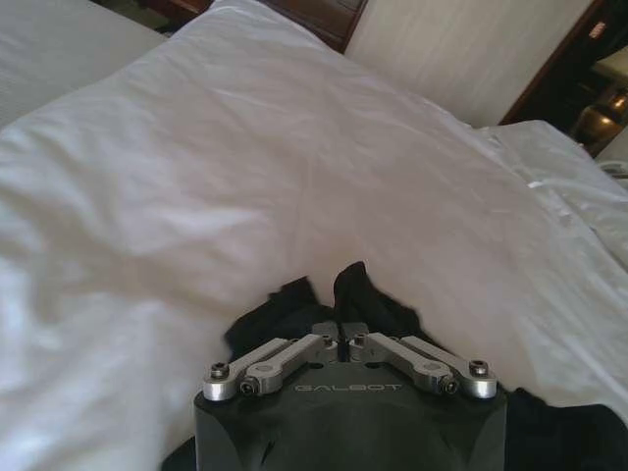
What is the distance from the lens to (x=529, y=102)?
119.90 inches

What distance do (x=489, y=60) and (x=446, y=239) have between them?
3.073m

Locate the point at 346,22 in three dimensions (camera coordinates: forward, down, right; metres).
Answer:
(2.481, -1.393, 0.210)

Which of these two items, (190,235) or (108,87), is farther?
(108,87)

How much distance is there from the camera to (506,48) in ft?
9.690

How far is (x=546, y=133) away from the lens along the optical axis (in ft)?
4.177

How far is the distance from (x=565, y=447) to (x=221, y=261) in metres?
0.313

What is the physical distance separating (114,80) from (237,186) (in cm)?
23.7

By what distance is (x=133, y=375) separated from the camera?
21.3cm

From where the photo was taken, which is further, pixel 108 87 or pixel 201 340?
pixel 108 87

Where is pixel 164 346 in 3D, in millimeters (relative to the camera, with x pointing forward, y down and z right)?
(235, 66, -91)

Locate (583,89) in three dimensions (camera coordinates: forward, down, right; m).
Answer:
(2.773, -1.074, 1.945)

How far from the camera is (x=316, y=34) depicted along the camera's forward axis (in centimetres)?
252.2

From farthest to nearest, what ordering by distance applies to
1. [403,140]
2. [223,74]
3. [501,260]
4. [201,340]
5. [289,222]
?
[403,140], [223,74], [501,260], [289,222], [201,340]

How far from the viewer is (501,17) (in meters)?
2.832

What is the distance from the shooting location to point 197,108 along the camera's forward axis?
512mm

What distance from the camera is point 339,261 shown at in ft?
1.273

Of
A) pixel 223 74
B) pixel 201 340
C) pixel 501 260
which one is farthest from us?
pixel 223 74

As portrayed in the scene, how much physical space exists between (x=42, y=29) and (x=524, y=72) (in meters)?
3.270

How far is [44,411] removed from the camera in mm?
184

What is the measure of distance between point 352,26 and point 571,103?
5.656 feet

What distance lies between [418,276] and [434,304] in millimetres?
39

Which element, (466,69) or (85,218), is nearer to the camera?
(85,218)
